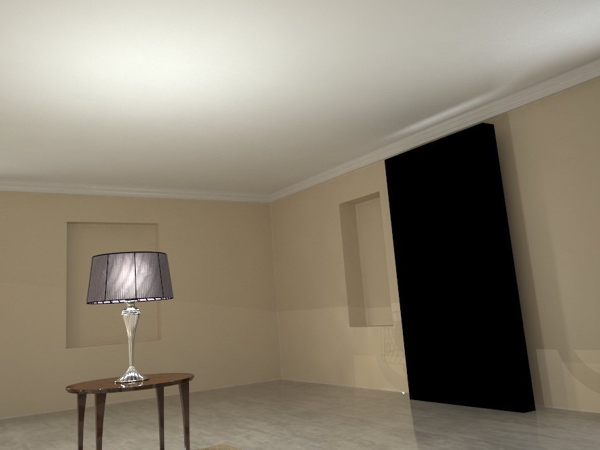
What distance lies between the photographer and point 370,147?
5.95m

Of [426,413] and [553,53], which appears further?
[426,413]

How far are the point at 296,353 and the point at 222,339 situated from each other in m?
0.91

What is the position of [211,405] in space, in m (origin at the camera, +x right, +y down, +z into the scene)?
(-0.84, 1.71, 5.81)

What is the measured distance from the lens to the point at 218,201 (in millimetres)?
7502

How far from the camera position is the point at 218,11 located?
305 cm

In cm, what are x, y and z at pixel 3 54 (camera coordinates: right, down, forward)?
(-171, -98, 336)

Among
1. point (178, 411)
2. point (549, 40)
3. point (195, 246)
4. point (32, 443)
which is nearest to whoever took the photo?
point (549, 40)

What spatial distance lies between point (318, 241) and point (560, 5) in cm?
415

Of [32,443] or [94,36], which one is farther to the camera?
[32,443]

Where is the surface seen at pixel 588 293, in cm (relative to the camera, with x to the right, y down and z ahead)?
(199, 47, 418)

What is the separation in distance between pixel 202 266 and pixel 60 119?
3.12m

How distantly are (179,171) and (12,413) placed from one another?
2877mm

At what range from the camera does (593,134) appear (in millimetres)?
4134

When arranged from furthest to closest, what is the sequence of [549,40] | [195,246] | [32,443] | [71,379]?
[195,246]
[71,379]
[32,443]
[549,40]

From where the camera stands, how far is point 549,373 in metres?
4.44

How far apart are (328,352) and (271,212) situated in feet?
6.76

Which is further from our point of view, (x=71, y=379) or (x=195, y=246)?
(x=195, y=246)

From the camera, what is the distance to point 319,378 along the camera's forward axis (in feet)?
22.7

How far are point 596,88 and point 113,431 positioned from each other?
4398 millimetres

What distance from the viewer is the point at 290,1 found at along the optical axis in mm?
2992

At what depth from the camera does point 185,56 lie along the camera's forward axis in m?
3.55

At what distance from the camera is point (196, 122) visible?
4795 mm
